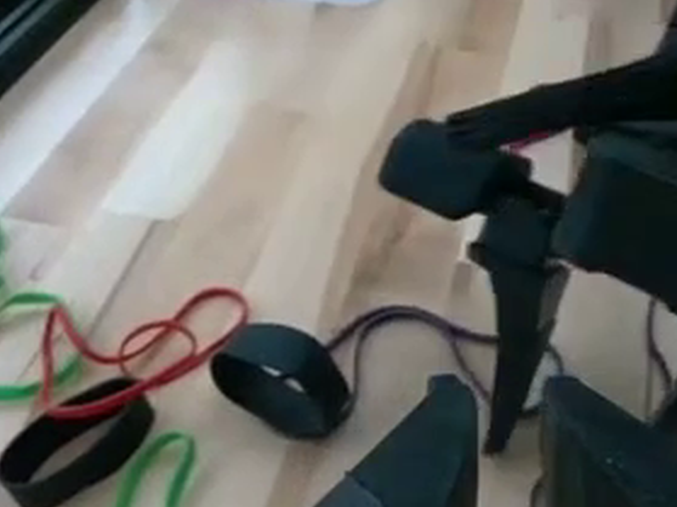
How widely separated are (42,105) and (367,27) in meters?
0.19

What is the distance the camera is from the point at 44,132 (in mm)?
436

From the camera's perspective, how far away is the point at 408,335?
322 millimetres

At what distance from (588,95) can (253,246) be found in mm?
189

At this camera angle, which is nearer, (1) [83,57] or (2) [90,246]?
(2) [90,246]

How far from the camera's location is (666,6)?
1.600 ft

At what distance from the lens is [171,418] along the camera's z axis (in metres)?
0.30

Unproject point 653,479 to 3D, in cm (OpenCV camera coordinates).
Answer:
(3.0, 2.1, 7.1)

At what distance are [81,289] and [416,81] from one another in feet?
0.70

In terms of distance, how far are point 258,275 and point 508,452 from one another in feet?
0.44

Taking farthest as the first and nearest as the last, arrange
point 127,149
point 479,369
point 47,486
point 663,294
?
point 127,149 → point 479,369 → point 47,486 → point 663,294

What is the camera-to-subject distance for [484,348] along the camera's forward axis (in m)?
0.31

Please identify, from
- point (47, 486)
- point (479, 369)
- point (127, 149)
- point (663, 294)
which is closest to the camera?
point (663, 294)

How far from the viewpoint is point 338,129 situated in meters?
0.42

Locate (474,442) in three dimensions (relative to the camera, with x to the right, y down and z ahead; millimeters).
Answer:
(15, 21, 84)

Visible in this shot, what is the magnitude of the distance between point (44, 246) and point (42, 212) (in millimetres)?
24

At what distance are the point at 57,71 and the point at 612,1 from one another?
0.34m

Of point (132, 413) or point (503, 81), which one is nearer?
point (132, 413)

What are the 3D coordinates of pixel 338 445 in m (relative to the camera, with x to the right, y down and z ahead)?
(0.001, 0.070, 0.289)

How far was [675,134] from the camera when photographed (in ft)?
0.67

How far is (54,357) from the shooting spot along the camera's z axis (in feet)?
1.08

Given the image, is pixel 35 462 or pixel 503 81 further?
pixel 503 81

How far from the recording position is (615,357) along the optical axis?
0.30 metres
